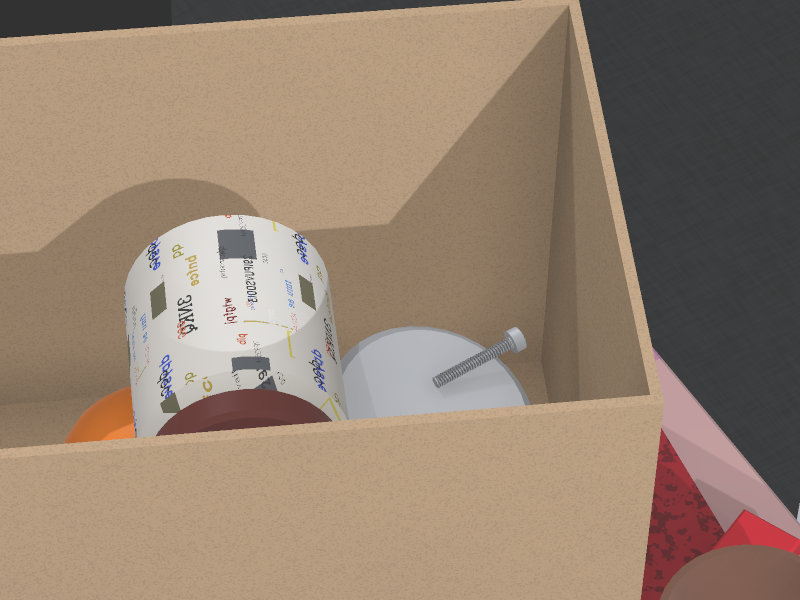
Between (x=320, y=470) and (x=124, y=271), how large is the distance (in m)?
0.234

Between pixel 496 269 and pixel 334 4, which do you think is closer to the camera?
pixel 496 269

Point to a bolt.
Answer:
(484, 356)

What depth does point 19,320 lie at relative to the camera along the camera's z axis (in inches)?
60.22

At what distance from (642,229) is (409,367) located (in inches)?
52.17

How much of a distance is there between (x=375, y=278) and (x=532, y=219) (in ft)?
0.231

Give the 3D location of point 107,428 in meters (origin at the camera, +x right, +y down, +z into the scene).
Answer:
(-0.115, 0.051, 1.467)

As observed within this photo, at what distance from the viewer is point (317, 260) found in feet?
4.721

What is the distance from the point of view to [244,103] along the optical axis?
144.6cm

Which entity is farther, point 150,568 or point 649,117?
point 649,117

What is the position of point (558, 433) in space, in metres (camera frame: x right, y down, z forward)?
(0.056, 0.047, 1.307)

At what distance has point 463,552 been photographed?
1.356 meters

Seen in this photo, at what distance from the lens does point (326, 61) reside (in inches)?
56.43

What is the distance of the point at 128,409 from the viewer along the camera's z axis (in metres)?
1.470

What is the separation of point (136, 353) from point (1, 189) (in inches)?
4.15

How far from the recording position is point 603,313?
55.11 inches

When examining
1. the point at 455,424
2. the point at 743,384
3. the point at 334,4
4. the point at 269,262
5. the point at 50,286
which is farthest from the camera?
the point at 334,4

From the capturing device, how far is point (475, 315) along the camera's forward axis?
5.128ft
